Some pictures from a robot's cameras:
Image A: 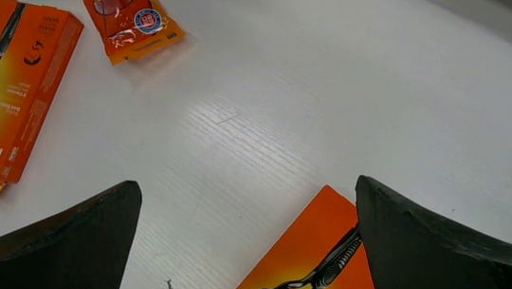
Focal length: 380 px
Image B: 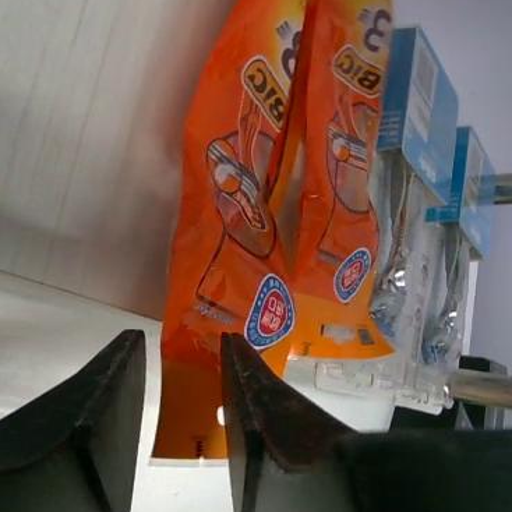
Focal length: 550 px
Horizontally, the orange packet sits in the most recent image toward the right.
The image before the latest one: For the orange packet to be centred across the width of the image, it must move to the right.
